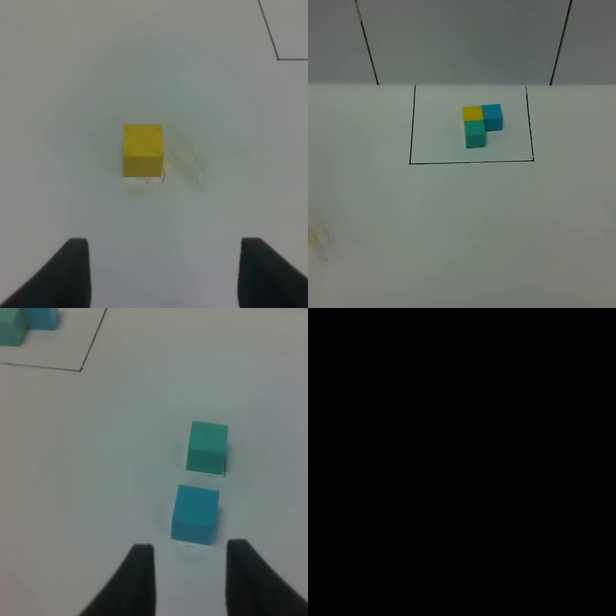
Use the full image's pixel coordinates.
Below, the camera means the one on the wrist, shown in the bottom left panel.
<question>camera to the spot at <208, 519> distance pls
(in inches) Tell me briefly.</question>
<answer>The depth of the spot at <208, 519> is 14 inches.</answer>
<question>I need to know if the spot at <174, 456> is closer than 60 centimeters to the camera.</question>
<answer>yes</answer>
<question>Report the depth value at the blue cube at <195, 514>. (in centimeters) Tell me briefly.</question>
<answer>The distance between the lens and the blue cube at <195, 514> is 36 centimeters.</answer>
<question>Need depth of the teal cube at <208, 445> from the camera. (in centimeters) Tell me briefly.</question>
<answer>In this image, the depth of the teal cube at <208, 445> is roughly 41 centimeters.</answer>
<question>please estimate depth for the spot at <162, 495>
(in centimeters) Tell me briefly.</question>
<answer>From the lens, the spot at <162, 495> is about 42 centimeters away.</answer>
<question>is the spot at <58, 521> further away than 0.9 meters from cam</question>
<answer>no</answer>
